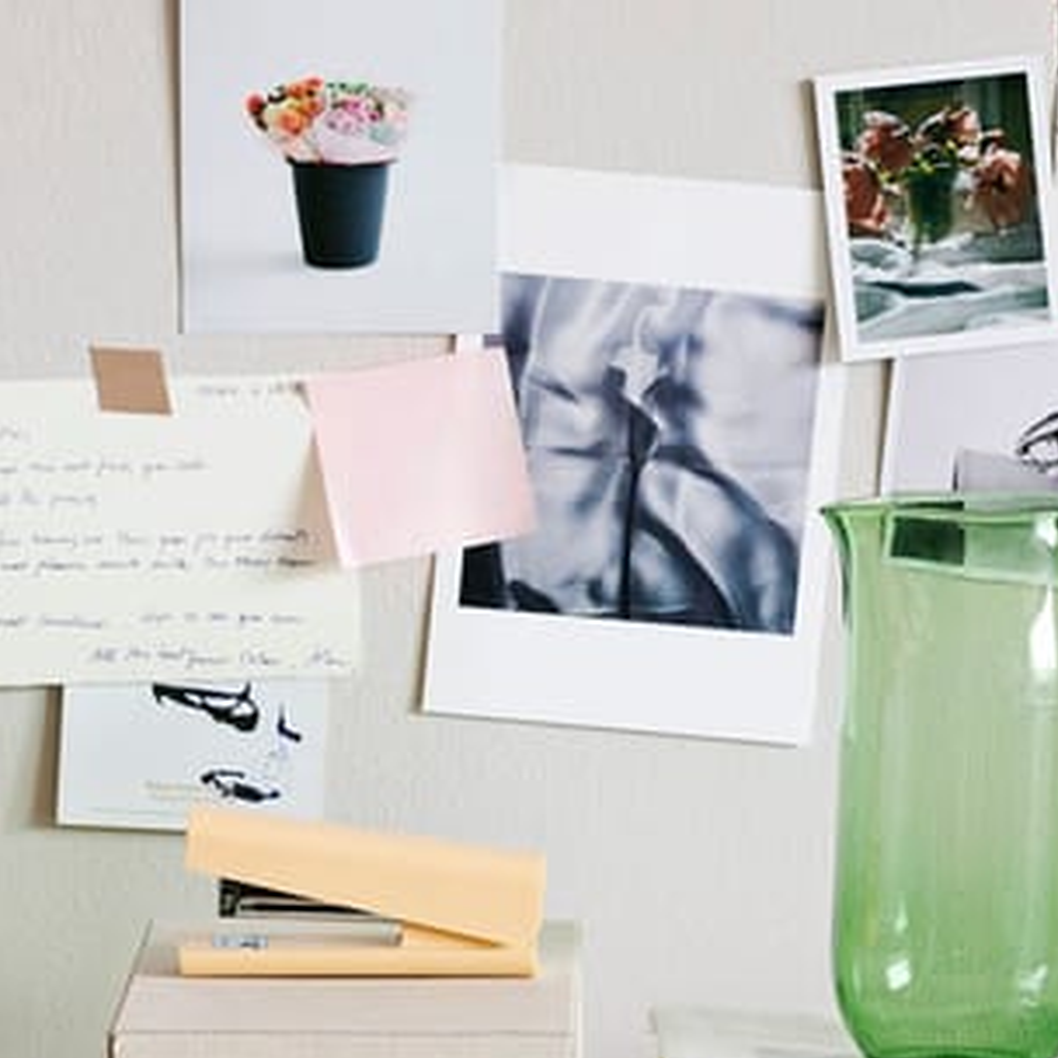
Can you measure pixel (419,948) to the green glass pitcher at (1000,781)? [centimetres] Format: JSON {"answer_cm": 23.2}
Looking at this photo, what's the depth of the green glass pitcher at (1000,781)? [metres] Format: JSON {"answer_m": 2.058}
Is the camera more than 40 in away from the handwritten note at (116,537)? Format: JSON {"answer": true}
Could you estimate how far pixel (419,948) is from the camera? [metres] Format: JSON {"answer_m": 2.061}
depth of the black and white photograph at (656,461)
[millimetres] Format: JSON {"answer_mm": 2247}
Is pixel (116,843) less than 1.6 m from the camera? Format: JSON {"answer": false}
